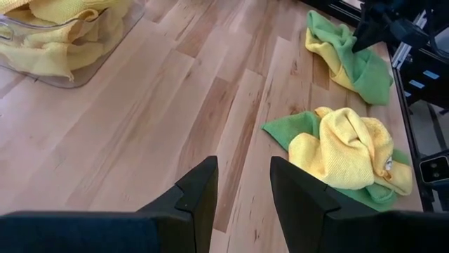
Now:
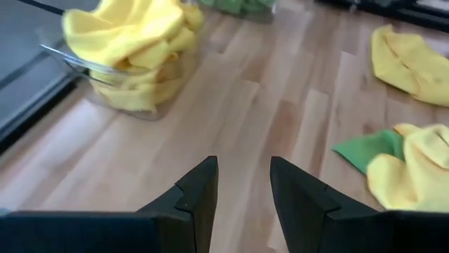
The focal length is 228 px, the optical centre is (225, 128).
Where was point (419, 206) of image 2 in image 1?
[327, 178]
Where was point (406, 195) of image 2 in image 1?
[318, 168]
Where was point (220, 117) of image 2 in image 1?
[151, 89]
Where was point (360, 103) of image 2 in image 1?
[289, 86]
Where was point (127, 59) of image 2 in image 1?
[28, 8]
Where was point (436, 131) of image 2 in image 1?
[345, 114]
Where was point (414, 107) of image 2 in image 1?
[333, 93]
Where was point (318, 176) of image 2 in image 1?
[245, 152]
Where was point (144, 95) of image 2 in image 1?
[55, 57]
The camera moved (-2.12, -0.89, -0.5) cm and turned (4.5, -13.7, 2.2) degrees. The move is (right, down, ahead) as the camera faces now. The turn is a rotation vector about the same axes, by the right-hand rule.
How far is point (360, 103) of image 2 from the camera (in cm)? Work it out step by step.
In image 1: (289, 86)
Lens distortion: small
With the camera's turn undone = (289, 86) rotated by (-4.5, 13.7, -2.2) degrees = (351, 97)
Disparity in x = 351 - 360 = -9 px, too small to triangulate
Depth ≈ 40.5 cm
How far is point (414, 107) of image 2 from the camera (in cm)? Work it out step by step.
In image 1: (333, 93)
Lens distortion: small
With the camera's turn undone = (333, 93) rotated by (-4.5, 13.7, -2.2) degrees = (407, 101)
Disparity in x = 407 - 414 = -7 px, too small to triangulate
Depth ≈ 41.0 cm
